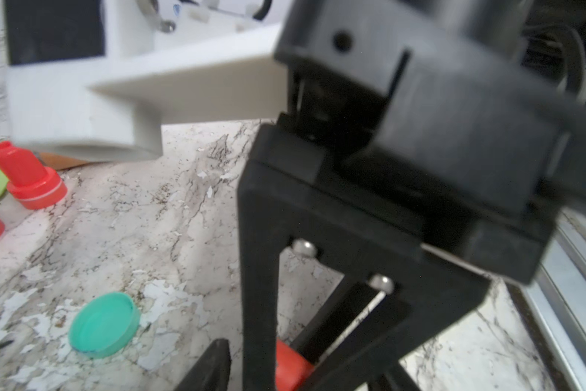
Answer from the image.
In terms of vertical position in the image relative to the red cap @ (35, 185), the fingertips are further down.
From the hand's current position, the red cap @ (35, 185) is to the left.
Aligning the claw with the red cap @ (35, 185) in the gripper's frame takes 17 centimetres to the left and 3 centimetres up.
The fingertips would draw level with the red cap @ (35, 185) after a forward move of 9 centimetres.
